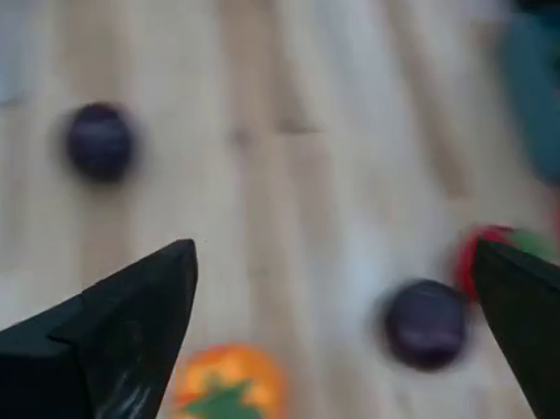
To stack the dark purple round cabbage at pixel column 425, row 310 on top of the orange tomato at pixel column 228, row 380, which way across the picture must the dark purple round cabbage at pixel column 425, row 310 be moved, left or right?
Left.
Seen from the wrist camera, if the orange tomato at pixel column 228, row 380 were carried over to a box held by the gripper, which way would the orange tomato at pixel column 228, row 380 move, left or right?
Right.
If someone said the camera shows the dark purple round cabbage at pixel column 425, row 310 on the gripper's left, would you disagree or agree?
Disagree.
